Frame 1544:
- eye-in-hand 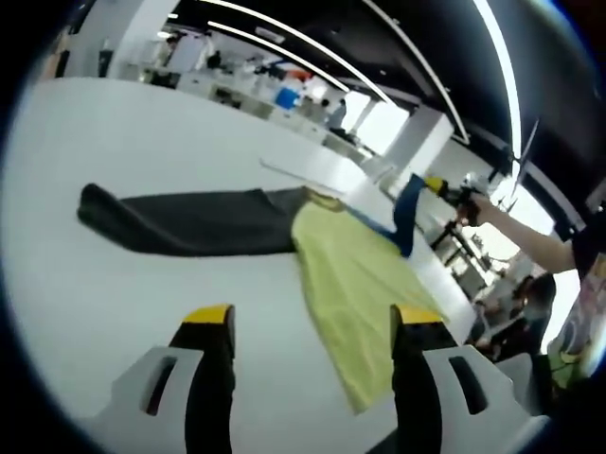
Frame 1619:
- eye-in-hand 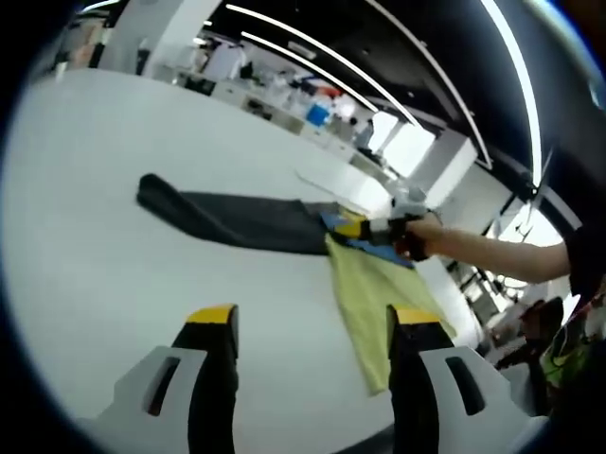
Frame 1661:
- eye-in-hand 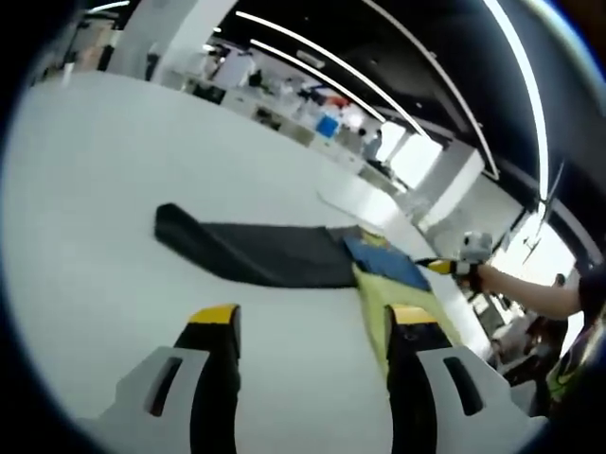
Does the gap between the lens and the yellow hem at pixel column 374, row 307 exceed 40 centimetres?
No.

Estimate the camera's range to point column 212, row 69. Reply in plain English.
Depth: 153.4 centimetres.

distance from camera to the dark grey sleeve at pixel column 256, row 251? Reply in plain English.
25.2 centimetres or so.

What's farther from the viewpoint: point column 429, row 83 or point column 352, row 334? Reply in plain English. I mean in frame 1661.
Point column 429, row 83 is further away.

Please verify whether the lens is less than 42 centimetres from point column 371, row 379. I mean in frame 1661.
Yes.

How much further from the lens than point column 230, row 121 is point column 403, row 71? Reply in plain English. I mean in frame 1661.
By about 205.5 centimetres.

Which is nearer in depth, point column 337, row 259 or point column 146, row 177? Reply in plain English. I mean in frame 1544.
The nearer one is point column 146, row 177.

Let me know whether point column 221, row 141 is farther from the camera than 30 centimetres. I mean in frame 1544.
Yes.

